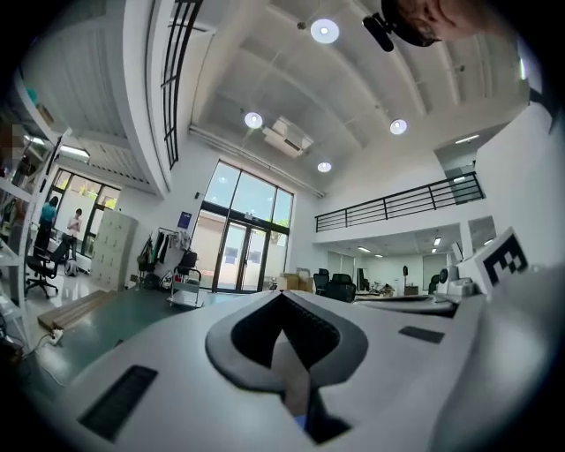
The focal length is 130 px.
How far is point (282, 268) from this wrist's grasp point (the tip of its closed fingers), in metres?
5.498

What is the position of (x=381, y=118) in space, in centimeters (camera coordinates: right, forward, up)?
(356.4, 330.3, 381.1)

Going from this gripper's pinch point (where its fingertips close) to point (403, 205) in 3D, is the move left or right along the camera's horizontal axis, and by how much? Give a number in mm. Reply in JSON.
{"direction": "right", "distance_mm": 3884}

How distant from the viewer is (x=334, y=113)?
11.804 feet

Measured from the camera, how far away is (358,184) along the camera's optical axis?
4908mm

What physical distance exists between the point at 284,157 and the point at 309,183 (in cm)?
170.9

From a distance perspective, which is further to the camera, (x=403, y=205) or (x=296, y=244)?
(x=296, y=244)

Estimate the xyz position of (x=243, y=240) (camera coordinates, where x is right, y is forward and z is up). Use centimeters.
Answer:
(-134.2, 455.8, -52.5)

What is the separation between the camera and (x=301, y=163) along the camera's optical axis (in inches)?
236.96

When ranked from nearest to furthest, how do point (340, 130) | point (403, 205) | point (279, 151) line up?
point (403, 205)
point (340, 130)
point (279, 151)

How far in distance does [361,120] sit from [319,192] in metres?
3.606

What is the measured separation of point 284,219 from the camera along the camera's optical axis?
19.040 ft

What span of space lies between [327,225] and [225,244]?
4289 mm

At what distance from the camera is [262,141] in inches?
186.22

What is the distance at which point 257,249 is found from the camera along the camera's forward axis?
484.1 centimetres

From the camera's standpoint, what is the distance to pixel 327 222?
5.828 meters

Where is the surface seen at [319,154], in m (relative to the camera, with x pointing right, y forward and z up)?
(1.666, 5.392, 3.181)

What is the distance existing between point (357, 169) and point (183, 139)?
21.925ft

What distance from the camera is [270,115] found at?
390.6 centimetres

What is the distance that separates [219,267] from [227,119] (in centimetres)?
525.3

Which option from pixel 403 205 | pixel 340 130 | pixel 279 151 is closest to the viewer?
pixel 403 205

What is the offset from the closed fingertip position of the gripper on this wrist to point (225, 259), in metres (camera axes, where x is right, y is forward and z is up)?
(-1.831, 3.987, -1.041)

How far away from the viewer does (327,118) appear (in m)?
3.869

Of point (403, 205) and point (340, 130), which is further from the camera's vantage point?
point (340, 130)

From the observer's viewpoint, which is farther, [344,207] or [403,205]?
[344,207]

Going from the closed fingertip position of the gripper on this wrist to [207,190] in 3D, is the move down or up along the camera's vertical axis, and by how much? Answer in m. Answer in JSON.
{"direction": "up", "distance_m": 1.227}

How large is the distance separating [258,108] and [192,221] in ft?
13.998
